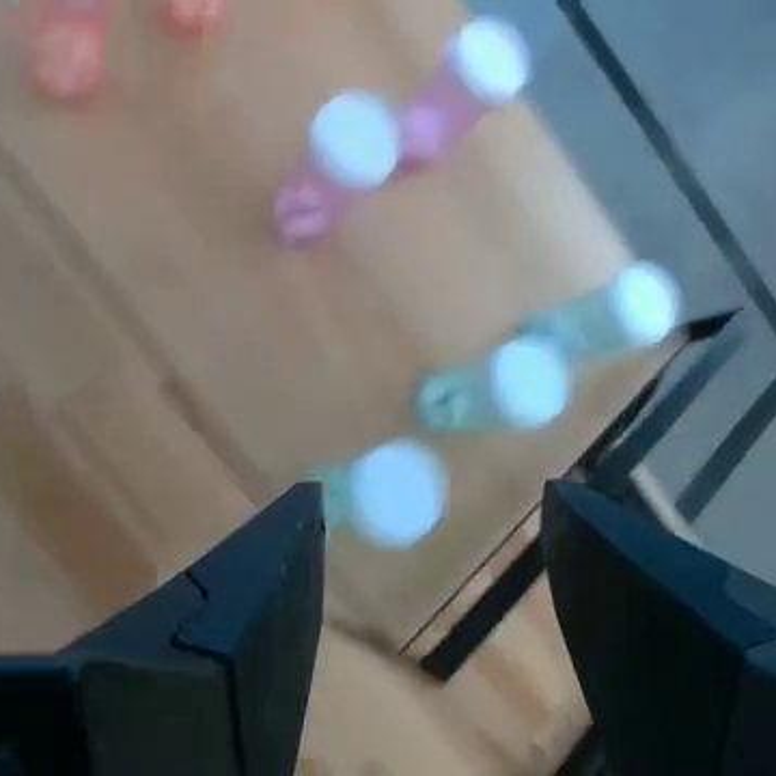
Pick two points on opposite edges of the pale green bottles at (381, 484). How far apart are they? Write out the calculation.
Actual size ≈ 2.8 cm
Opposite edges: (368, 451), (405, 546)
Apparent size = √((405 − 368)² + (546 − 451)²) = 102 px
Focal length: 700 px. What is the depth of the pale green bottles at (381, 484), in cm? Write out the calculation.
Distance = focal length × actual size ÷ apparent size = 700 × 2.8 ÷ 102 = 19.2 cm
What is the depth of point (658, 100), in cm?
174.2
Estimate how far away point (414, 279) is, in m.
0.275
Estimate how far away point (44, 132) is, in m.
0.226
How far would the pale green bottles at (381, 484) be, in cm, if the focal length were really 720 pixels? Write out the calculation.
Distance = focal length × actual size ÷ apparent size = 720 × 2.8 ÷ 102 = 19.8 cm
